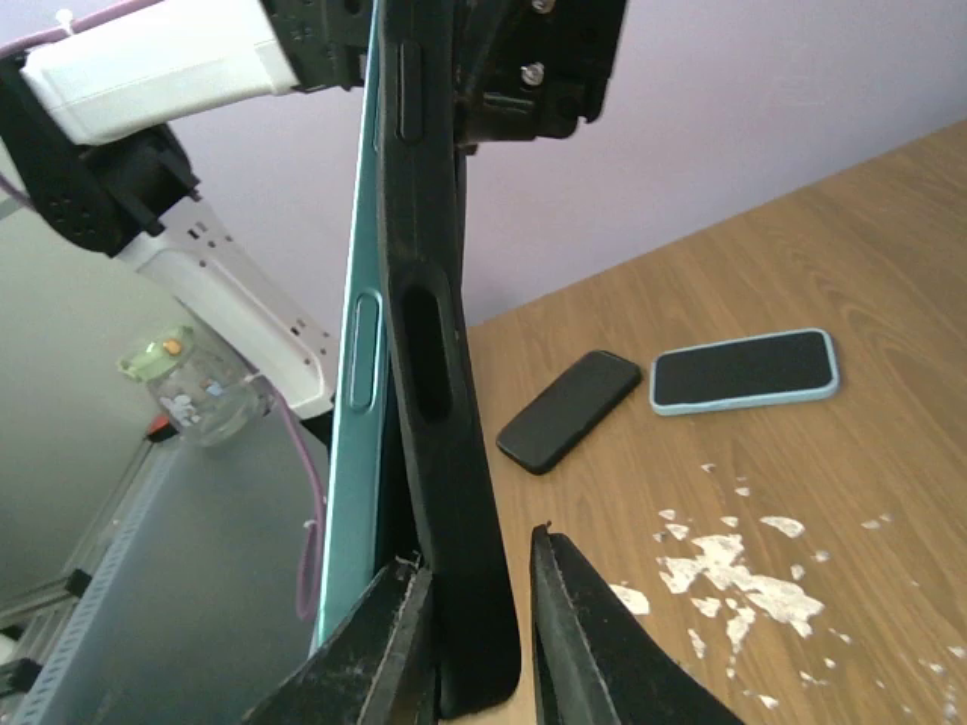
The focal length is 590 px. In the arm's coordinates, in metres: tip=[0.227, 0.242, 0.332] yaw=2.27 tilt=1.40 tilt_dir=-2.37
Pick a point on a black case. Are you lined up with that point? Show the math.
Black case: at (438, 453)
Spot straight below the gripper: (489, 567)
Gap right in the image ≈ 0.004 m
Gap up in the image ≈ 0.002 m
Image right, in the arm's axes = (cos(yaw), sin(yaw)) = (cos(2.27), sin(2.27)) = (-0.644, 0.765)
Image up, in the arm's axes = (-sin(yaw), cos(yaw)) = (-0.765, -0.644)
Move = gap right × image right + gap up × image up = 0.004 × (-0.644, 0.765) + 0.002 × (-0.765, -0.644) = (-0.004, 0.002) m
Goal = tip + move = (0.227, 0.242) + (-0.004, 0.002) = (0.223, 0.244) m
Length of the move = √((-0.004)² + 0.002²) = 0.004 m
Lined up (within 0.02 m)? 0.004 < 0.02, so yes
